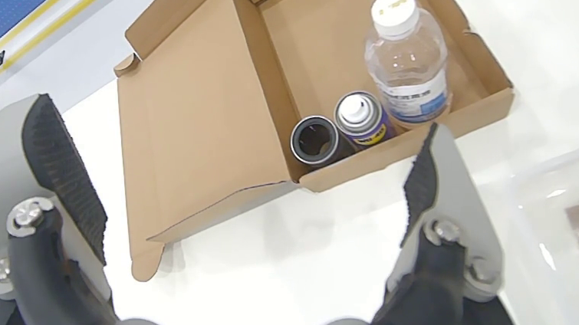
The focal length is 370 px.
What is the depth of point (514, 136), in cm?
35.0
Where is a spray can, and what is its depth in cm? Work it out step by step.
Location: (360, 116)
Edge pixels: (341, 129), (383, 108)
Size in the image = √((383 - 341)² + (129 - 108)²) = 47 px
True size ≈ 4.2 cm
Depth = focal length · true size / size in the image = 370 · 4.2 / 47 = 33.1 cm
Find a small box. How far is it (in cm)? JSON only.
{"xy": [254, 52], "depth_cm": 46.7}
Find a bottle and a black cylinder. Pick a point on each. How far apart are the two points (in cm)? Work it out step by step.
Bottle: at (405, 44), depth ≈ 26.7 cm
Black cylinder: at (316, 139), depth ≈ 37.8 cm
Difference across the image ≈ 9.1 cm
Depth difference = 37.8 - 26.7 = 11.1 cm
Total distance = √(difference across the image² + depth difference²) = √(9.1² + 11.1²) = 14.4 cm
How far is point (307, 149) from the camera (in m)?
0.378
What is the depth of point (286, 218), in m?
0.435
